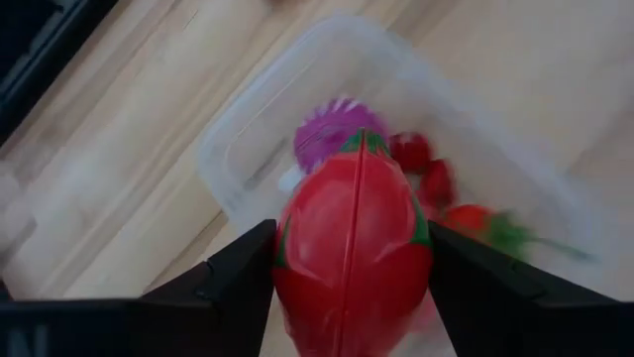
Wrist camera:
(1) Estimate the distance that separates the surface at (208, 314) and the surface at (534, 104).
Solution: 20.7 centimetres
(2) Estimate the distance that separates the surface at (267, 112) and the surface at (453, 245).
Solution: 18.2 centimetres
(3) Estimate the distance that separates the surface at (614, 266) and the surface at (468, 285).
Solution: 14.1 centimetres
(4) Guess how far the surface at (614, 266) is from the lens.
Solution: 16.0 centimetres
(5) Tell me the distance between the camera and the surface at (208, 314).
Solution: 5.6 centimetres
(6) Of the surface at (267, 112) and the surface at (507, 103), which sits deeper in the scene?
Solution: the surface at (267, 112)
(7) Need depth of the surface at (468, 285) from the camera.
Solution: 7.7 centimetres
(8) Which is nearer to us in this shot, the surface at (453, 245) or the surface at (534, 104)?
Solution: the surface at (453, 245)
